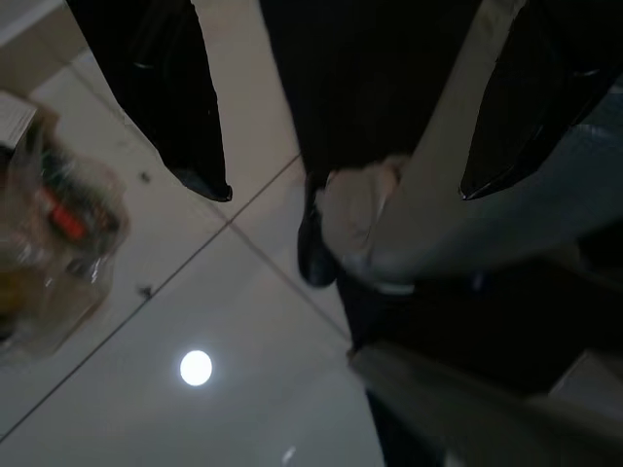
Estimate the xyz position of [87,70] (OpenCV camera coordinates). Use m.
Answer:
(-0.370, -0.279, 0.627)

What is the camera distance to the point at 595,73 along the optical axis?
0.218 feet

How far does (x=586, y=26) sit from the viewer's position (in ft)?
0.223

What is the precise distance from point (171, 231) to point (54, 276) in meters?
0.176

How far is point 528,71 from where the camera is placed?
80mm

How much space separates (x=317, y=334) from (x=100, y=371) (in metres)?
0.348

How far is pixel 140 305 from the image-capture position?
0.616 metres

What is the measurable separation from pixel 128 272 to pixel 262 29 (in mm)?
474

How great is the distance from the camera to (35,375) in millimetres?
583

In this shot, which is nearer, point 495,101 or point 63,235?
point 495,101

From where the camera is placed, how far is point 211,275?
2.098 feet

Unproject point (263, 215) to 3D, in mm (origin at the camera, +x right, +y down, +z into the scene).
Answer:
(-85, -44, 658)

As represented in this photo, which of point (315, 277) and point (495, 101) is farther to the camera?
point (315, 277)

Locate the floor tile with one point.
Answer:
[196, 367]

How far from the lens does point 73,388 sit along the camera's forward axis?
592 millimetres

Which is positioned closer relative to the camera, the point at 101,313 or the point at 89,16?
the point at 89,16

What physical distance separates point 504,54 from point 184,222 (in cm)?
60.8

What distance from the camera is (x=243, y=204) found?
25.76 inches
